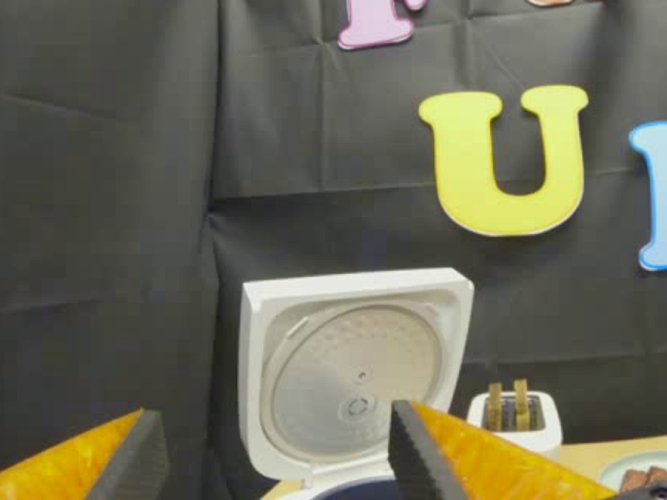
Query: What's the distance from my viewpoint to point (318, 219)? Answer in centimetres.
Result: I'd say 111.5 cm.
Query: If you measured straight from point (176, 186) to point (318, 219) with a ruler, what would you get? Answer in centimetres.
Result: Roughly 35.0 cm in a straight line.
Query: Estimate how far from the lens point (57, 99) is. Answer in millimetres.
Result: The depth is 784 mm.
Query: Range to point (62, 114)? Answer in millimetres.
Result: It's roughly 801 mm from the lens.
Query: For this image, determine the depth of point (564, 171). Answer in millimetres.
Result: About 895 mm from the camera.
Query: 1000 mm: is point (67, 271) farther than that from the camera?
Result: no
